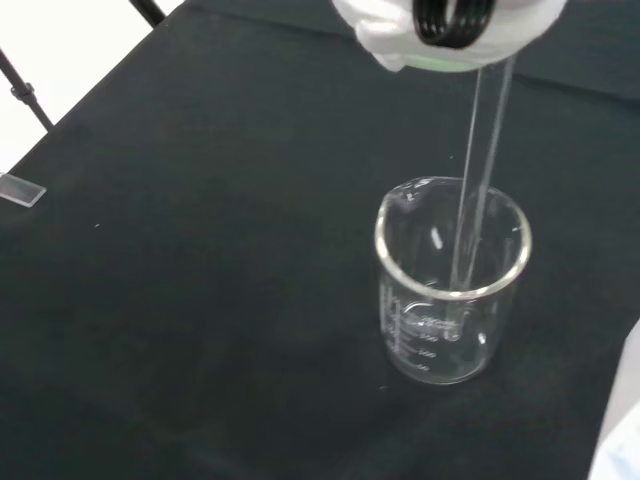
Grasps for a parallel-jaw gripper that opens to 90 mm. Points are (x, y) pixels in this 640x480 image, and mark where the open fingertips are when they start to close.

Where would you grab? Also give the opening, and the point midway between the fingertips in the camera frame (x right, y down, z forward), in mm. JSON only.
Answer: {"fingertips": [[355, 255], [543, 281]], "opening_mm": 90, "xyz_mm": [60, 13, 297]}

